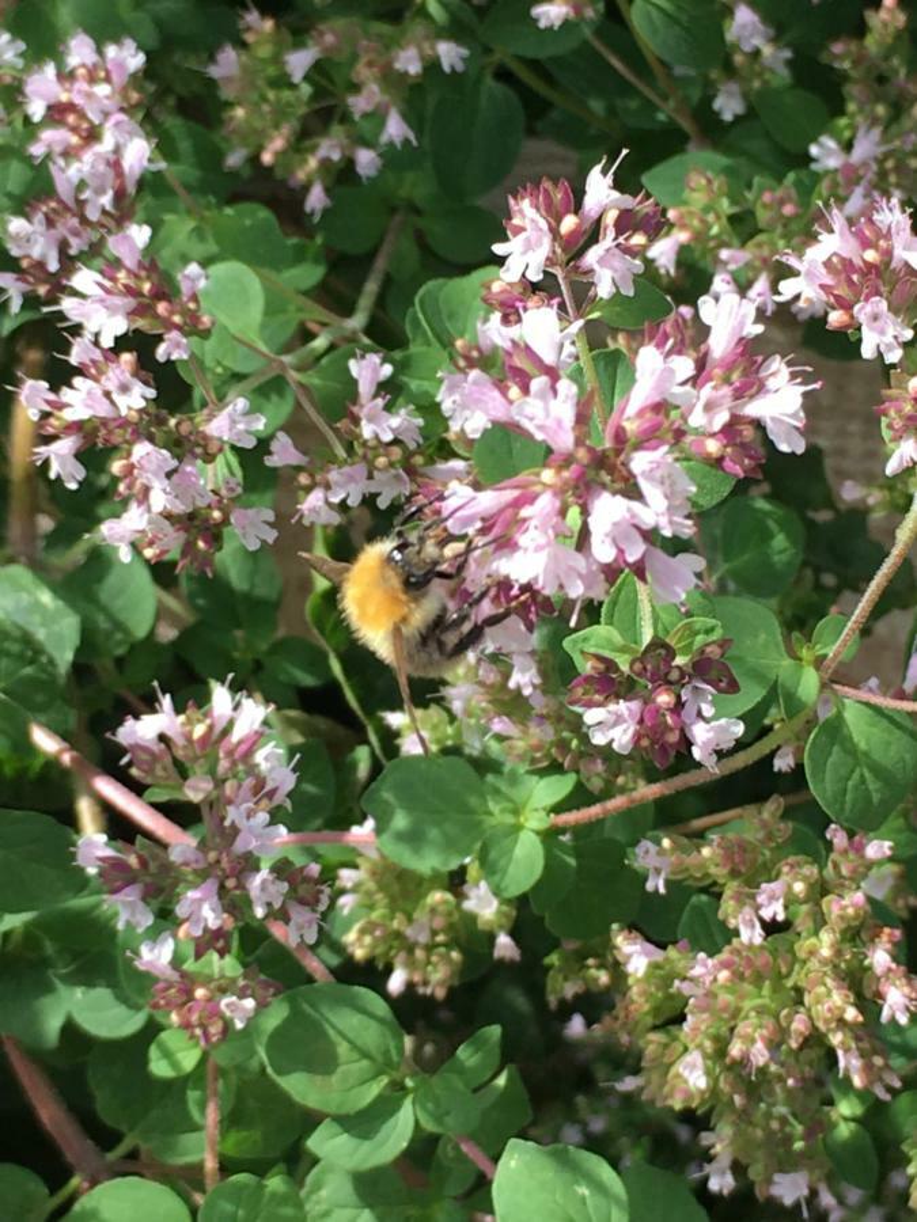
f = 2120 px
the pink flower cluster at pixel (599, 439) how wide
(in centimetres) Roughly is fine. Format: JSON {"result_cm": 3}
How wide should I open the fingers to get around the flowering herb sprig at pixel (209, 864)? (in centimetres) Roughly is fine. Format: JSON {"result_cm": 2}
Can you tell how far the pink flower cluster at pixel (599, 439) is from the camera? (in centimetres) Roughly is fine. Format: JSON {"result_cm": 18}
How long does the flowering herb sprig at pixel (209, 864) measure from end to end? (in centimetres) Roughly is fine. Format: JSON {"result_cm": 3}
